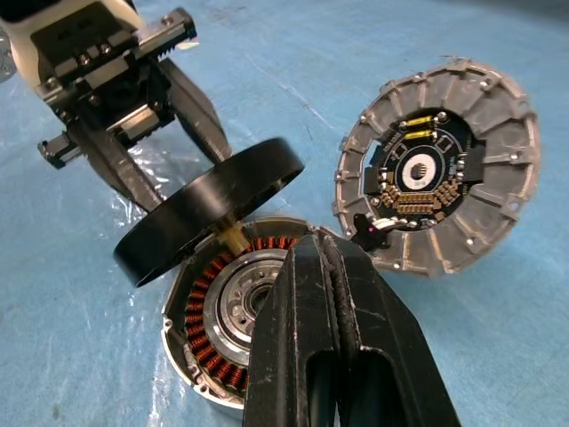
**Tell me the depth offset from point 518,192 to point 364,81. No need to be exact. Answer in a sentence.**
How much farther point 364,81 is than point 518,192 from the camera: 0.20 m.

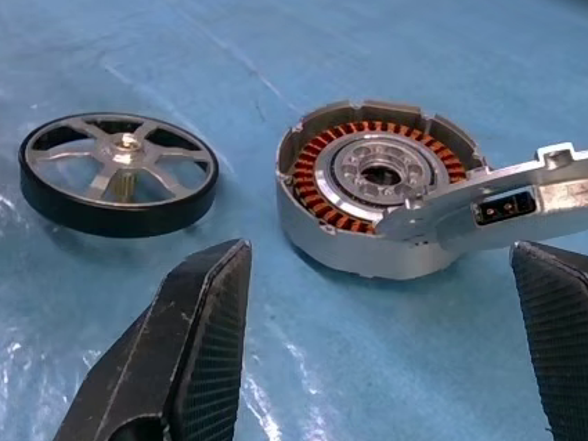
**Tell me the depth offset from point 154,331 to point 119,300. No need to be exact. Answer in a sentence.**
How much farther point 119,300 is than point 154,331 from the camera: 0.16 m.

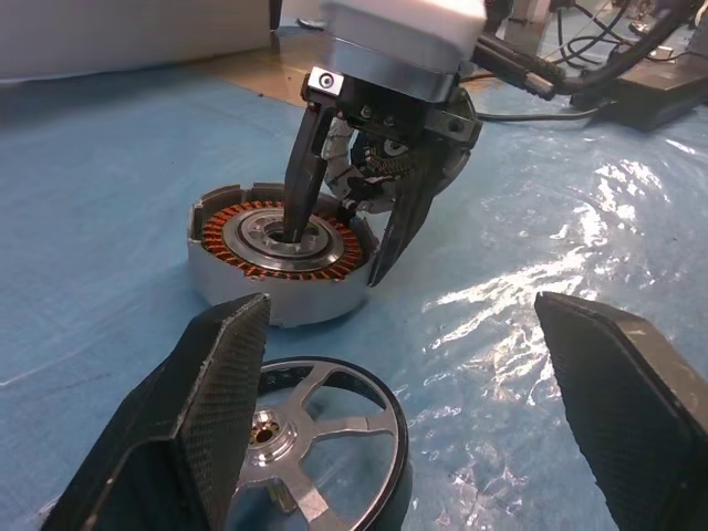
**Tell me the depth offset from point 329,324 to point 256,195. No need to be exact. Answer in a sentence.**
How much farther point 256,195 is than point 329,324 from the camera: 0.03 m.

